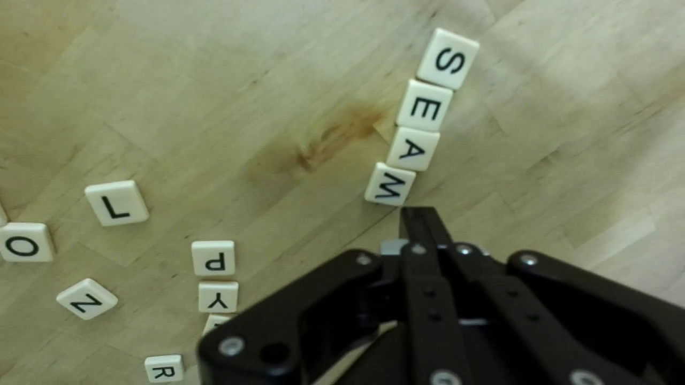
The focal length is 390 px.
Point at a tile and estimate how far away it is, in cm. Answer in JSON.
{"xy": [115, 198], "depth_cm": 16.0}
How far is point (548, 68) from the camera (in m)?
0.160
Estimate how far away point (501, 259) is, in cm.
21.6
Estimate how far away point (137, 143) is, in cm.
15.2
